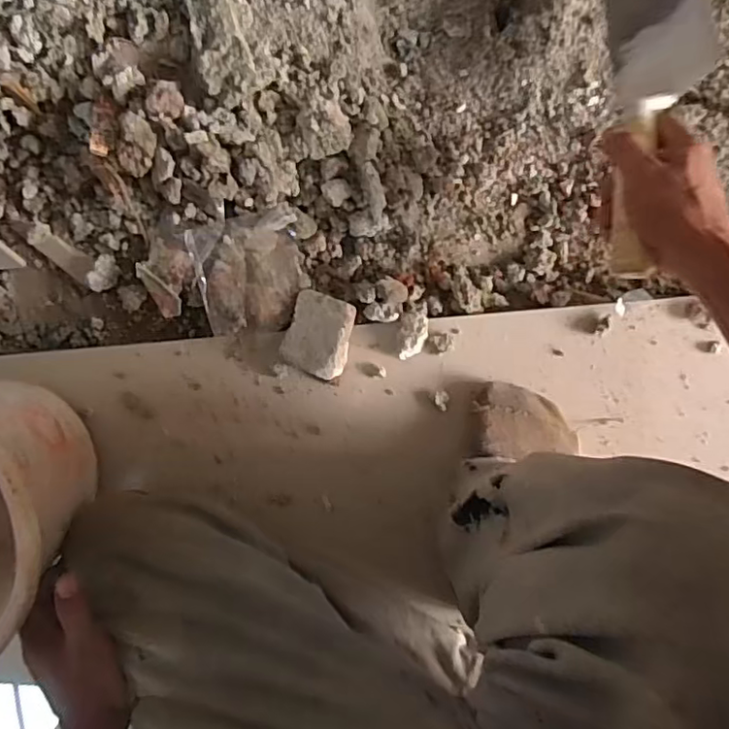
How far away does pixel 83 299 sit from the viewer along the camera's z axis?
0.615 metres

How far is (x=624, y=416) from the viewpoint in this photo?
58.2 cm

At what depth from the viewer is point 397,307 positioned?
1.863 feet

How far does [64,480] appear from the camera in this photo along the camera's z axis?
0.497 m

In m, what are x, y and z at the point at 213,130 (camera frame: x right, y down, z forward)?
(-0.140, -0.215, 0.523)

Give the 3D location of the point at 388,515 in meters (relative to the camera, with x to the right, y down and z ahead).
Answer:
(0.022, 0.152, 0.614)

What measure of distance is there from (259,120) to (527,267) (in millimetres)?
291

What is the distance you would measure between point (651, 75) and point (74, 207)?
0.555 meters

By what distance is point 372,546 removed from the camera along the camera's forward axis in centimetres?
61.5

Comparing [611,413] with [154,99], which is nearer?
[154,99]

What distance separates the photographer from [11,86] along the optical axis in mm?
545

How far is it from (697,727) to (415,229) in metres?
0.466

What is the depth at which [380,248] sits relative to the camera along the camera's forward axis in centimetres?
58.6

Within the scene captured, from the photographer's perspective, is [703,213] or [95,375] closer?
[703,213]

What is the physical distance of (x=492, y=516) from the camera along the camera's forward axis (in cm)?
46.9

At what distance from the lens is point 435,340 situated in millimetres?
570

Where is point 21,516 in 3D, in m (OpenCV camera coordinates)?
(-0.250, 0.110, 0.417)

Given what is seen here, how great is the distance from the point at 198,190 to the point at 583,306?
37.9cm

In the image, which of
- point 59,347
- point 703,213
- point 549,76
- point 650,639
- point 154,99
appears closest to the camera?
point 650,639

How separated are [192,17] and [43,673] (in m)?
0.569

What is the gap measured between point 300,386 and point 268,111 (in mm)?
265

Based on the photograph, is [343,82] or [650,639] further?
[343,82]

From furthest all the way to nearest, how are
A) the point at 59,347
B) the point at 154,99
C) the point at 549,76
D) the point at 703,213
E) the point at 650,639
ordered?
1. the point at 59,347
2. the point at 549,76
3. the point at 154,99
4. the point at 703,213
5. the point at 650,639
